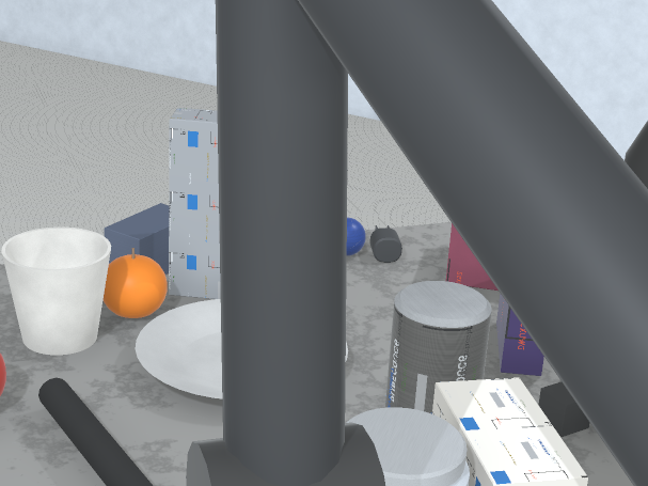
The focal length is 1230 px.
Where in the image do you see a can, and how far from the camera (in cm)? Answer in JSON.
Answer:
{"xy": [436, 341], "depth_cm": 90.9}

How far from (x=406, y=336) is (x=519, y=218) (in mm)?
533

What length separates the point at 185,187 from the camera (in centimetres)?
111.8

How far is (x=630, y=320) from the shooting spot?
365 millimetres

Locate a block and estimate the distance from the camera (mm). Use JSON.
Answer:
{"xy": [562, 410], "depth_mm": 964}

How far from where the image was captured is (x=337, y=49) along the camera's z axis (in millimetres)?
468

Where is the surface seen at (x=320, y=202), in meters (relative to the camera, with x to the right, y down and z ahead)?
(-0.001, -0.018, 0.547)

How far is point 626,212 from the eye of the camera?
384mm

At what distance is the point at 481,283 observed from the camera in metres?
1.212

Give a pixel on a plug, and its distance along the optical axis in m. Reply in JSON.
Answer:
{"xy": [385, 245], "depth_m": 1.249}

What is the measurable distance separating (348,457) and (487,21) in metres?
0.245

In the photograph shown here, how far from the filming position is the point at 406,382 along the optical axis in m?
0.933

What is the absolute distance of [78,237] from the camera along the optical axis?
1081 millimetres

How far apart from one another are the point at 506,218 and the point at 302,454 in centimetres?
21.8

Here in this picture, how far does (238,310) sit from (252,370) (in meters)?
0.029

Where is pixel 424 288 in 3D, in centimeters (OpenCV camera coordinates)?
(7.8, 3.5, 95.0)

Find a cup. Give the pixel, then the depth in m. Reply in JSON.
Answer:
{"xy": [58, 295], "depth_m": 1.013}

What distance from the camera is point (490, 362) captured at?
107.7 cm
